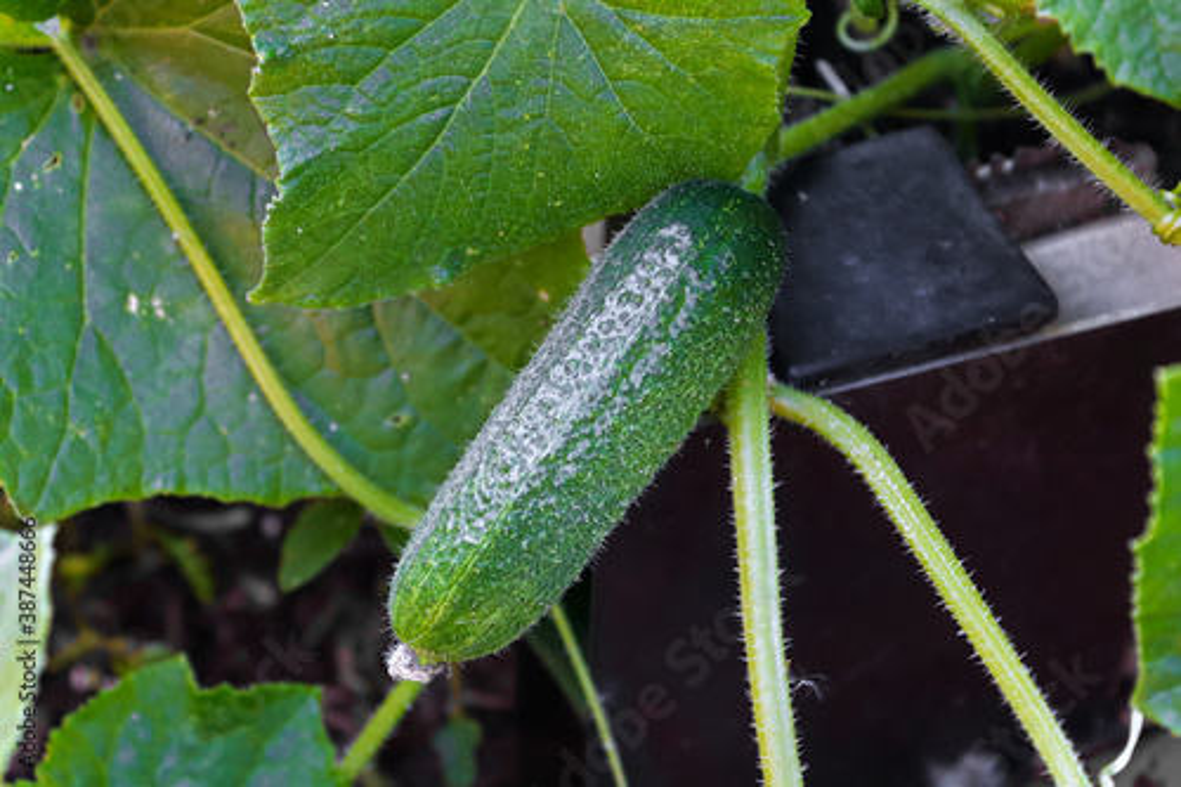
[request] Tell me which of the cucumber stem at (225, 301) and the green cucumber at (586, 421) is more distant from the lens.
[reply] the cucumber stem
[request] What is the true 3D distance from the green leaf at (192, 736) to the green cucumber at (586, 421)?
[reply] 126 millimeters
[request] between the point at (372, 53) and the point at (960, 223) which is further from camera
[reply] the point at (960, 223)
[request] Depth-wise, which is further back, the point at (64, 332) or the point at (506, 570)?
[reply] the point at (64, 332)
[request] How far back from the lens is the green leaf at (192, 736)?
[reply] 469 millimeters
